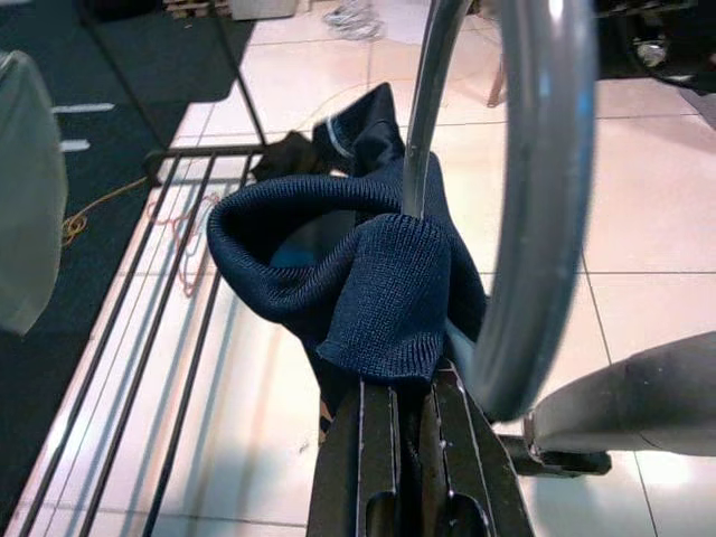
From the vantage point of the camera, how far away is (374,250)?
0.300 feet

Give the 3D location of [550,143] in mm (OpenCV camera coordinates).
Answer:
(22, -14, 52)

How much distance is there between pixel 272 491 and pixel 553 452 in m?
0.54

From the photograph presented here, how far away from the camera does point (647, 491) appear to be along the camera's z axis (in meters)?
0.81

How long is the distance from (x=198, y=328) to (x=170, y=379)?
0.13 m

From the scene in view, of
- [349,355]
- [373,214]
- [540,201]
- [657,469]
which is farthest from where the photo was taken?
[657,469]

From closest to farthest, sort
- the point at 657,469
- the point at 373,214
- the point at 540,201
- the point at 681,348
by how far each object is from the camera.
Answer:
1. the point at 540,201
2. the point at 373,214
3. the point at 681,348
4. the point at 657,469

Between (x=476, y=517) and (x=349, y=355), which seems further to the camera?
(x=349, y=355)

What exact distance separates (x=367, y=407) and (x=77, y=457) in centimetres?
110.7

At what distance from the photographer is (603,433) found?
18.14 inches

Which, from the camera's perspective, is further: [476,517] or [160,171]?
[160,171]

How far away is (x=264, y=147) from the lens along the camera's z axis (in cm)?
122.2

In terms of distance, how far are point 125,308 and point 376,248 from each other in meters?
1.19

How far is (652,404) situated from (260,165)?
3.434ft

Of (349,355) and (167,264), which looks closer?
(349,355)

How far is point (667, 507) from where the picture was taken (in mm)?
791

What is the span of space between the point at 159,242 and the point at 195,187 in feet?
0.69

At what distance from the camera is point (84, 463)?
92.8 cm

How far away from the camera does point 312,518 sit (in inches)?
2.47

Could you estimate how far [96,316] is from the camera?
1.11 m

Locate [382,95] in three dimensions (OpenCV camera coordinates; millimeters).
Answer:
(8, -68, 179)

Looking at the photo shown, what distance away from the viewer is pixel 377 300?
0.09 meters

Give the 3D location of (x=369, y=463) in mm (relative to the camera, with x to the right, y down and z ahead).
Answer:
(1, 30, 69)
